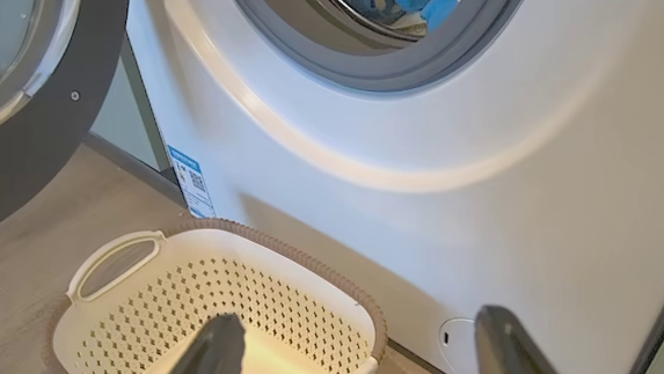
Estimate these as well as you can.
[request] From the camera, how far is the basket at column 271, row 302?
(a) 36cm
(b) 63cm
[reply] (b) 63cm
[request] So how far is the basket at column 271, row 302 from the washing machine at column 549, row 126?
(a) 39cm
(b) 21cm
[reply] (a) 39cm
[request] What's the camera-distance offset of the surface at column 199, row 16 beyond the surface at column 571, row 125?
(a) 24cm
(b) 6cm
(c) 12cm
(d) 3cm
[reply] (a) 24cm
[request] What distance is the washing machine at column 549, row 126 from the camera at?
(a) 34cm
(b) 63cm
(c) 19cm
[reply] (a) 34cm
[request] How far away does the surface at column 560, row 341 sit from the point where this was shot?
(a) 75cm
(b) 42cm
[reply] (b) 42cm
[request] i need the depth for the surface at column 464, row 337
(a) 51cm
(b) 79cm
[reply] (a) 51cm
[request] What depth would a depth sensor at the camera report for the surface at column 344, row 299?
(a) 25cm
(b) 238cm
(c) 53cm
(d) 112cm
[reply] (c) 53cm
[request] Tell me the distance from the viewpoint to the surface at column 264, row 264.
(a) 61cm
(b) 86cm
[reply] (a) 61cm
